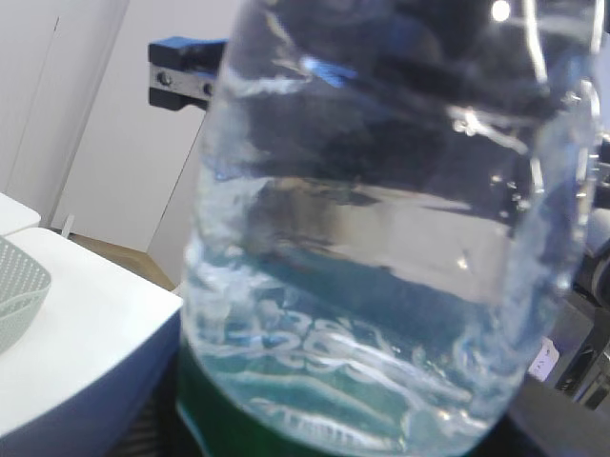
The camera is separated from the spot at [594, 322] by 42.7 centimeters.
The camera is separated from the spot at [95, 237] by 195.8 centimeters.
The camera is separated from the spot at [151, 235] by 201.5 centimeters.
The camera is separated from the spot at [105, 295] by 72.3 centimeters.
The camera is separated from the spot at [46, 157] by 169.8 centimeters.
